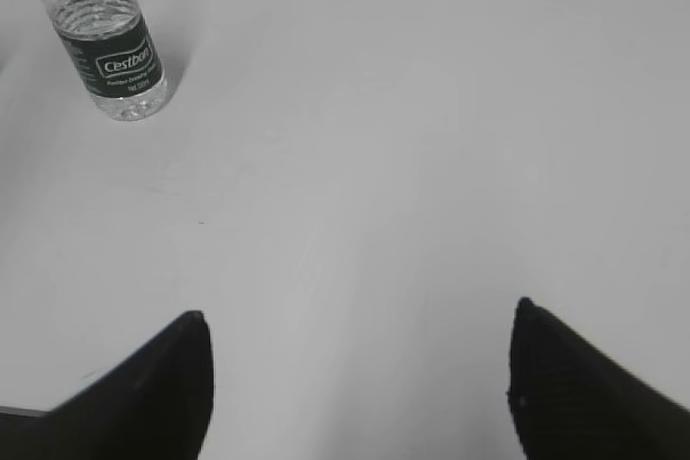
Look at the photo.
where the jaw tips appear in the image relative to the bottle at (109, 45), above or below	below
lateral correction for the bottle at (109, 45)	left
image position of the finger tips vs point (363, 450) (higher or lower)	higher
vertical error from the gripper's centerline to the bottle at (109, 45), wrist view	up: 2.7 cm
